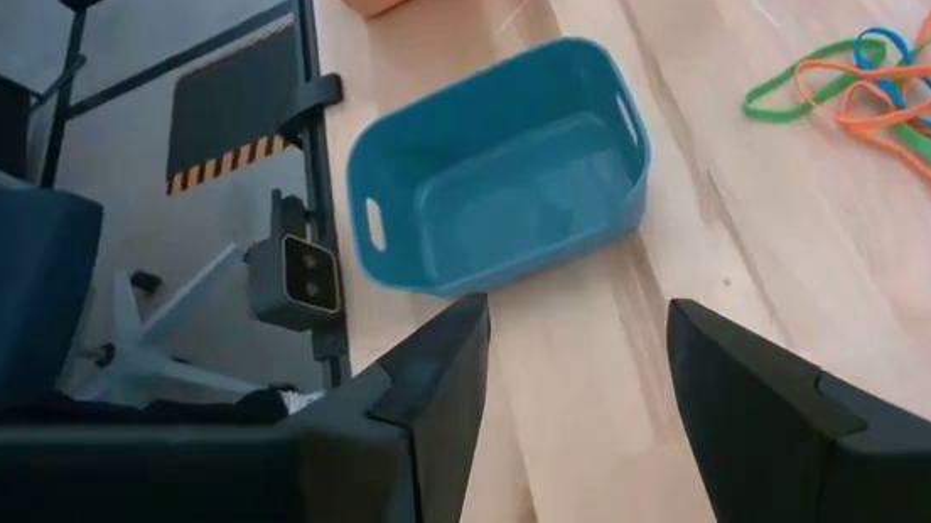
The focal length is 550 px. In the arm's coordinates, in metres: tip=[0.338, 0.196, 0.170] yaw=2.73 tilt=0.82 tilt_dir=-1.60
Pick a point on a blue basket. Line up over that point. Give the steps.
Blue basket: pixel (498, 171)
Where the gripper would land: (690, 391)
Offset right in the picture ≈ -0.101 m
Offset up in the picture ≈ 0.133 m
Picture right, in the arm's axes = (cos(yaw), sin(yaw)) = (cos(2.73), sin(2.73)) = (-0.916, 0.400)
Picture up, in the arm's axes = (-sin(yaw), cos(yaw)) = (-0.400, -0.916)
Move = offset right × picture right + offset up × picture up = -0.101 × (-0.916, 0.400) + 0.133 × (-0.400, -0.916) = (0.039, -0.162) m
New position = tip + move = (0.338, 0.196) + (0.039, -0.162) = (0.377, 0.034) m
Distance to move = √(0.039² + (-0.162)²) = 0.167 m
Lined up to begin with (within 0.02 m)? 0.167 ≥ 0.02, so no
